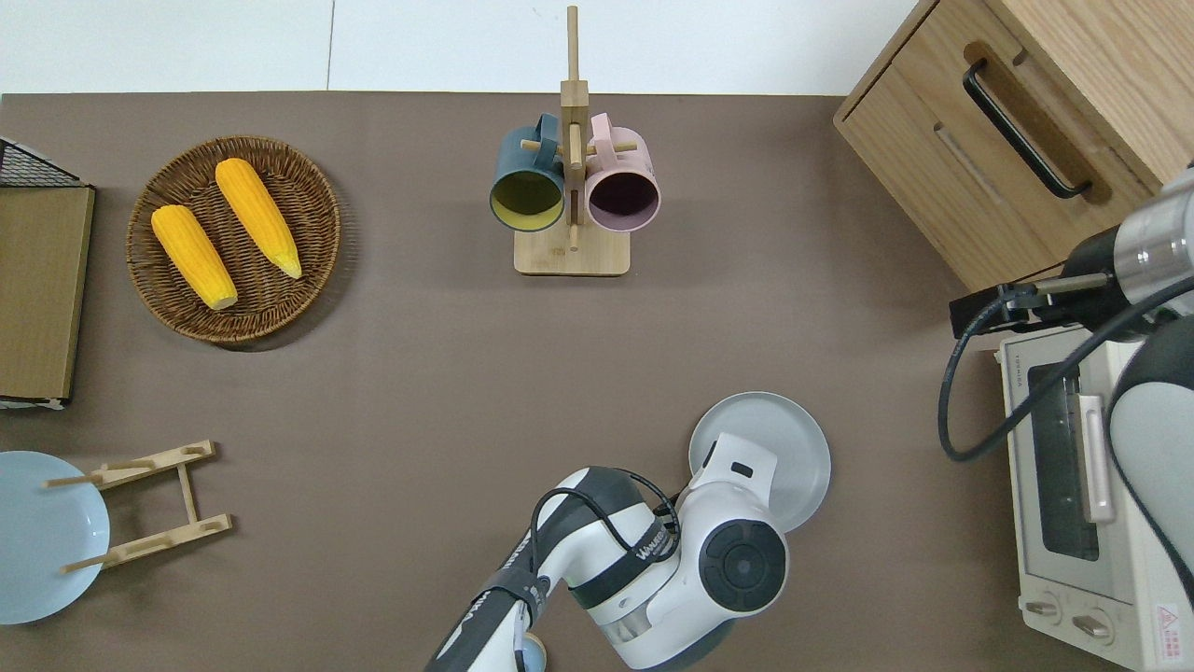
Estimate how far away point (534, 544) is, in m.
0.507
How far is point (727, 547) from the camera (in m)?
0.493
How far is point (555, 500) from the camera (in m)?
0.551
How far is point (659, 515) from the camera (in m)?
0.761
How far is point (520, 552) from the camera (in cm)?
50.9
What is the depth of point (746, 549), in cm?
49.4
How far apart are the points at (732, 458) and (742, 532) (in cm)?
15.1
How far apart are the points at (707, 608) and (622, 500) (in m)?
0.107
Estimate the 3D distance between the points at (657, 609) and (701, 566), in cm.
5.8
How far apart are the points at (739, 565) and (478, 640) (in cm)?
19.8
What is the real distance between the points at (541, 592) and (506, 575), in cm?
3.0
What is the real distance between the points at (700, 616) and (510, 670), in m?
0.154
